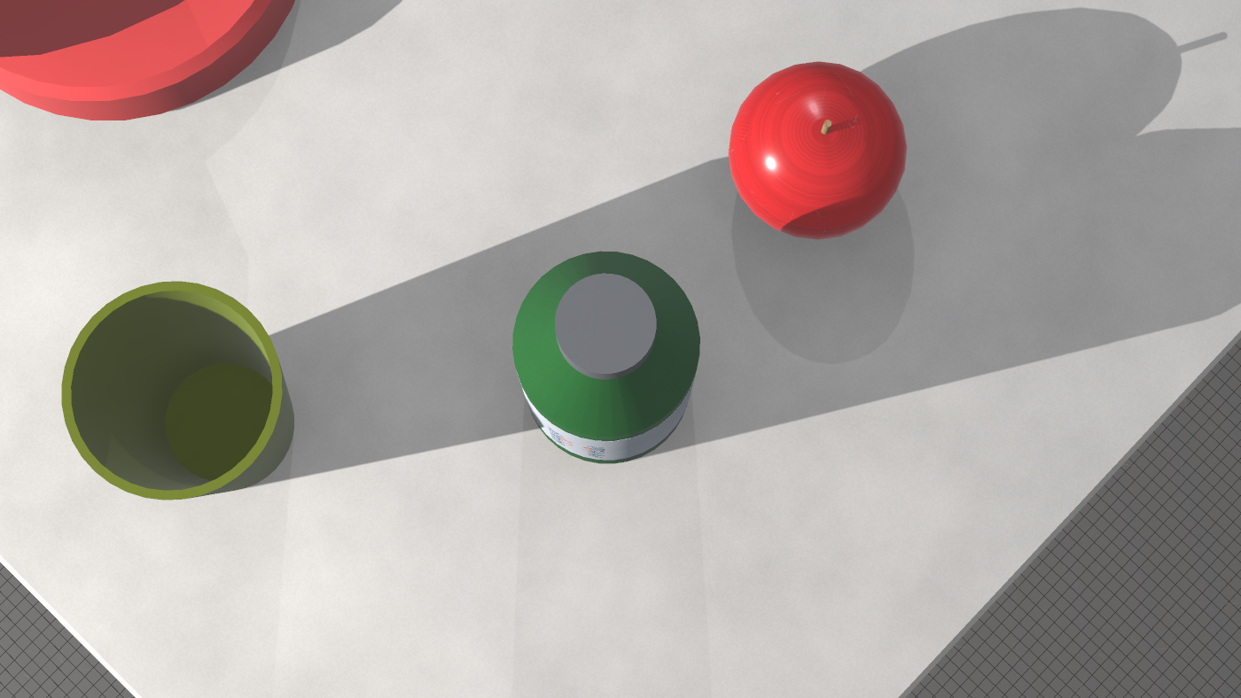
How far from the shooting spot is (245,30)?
2.480 ft

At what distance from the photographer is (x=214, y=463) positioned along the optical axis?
0.76 meters

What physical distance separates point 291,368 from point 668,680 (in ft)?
0.57

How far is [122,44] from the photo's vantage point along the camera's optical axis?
0.75m

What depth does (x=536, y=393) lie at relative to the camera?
2.208 ft

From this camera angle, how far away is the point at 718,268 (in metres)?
0.78

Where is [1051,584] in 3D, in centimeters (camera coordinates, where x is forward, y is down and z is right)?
(164.2, 17.8, 32.6)

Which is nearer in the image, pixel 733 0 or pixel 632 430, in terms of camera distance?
pixel 632 430

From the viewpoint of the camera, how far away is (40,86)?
751 mm

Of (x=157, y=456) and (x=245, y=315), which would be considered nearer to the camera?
(x=245, y=315)

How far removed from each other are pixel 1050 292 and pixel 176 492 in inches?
12.42

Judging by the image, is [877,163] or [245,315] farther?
[877,163]

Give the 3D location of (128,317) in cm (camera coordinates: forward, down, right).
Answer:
(68.9, -1.0, -15.6)

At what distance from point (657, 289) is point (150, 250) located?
0.21 m

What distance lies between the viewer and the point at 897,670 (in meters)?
0.76

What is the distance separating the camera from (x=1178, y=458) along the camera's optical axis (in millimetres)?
1656

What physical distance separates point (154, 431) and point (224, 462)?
2.7cm
